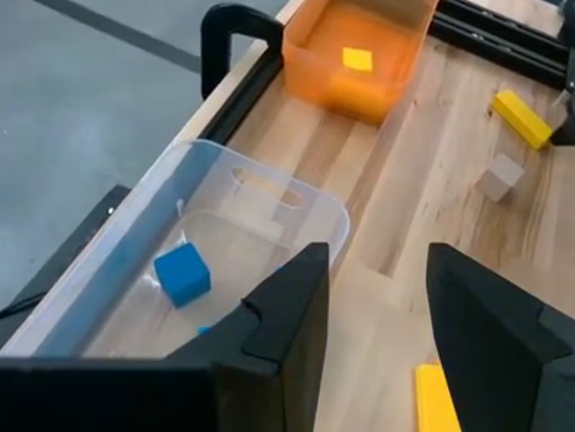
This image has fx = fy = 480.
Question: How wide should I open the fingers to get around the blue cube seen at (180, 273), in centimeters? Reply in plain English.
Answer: The blue cube seen at (180, 273) has a width of 3.3 cm.

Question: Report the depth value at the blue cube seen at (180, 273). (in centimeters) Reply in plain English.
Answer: The distance between the lens and the blue cube seen at (180, 273) is 32.9 cm.

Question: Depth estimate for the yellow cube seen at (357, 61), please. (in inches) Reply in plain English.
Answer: The distance from the camera to the yellow cube seen at (357, 61) is 19.5 in.

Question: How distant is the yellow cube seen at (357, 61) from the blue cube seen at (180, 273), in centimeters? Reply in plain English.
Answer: The direct distance between the blue cube seen at (180, 273) and the yellow cube seen at (357, 61) works out to 28.2 cm.

